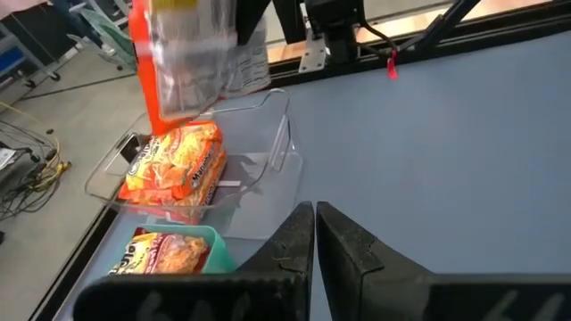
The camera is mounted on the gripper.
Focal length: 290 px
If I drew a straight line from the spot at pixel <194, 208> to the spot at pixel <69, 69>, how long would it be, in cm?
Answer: 532.8 centimeters
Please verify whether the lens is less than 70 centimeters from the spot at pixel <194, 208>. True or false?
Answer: True
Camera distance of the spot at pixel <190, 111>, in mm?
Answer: 217 millimeters
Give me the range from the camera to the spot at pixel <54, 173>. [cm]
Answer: 235.1 centimeters
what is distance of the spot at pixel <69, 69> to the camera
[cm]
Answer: 435.8 centimeters
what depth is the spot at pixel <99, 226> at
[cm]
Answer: 43.9 centimeters
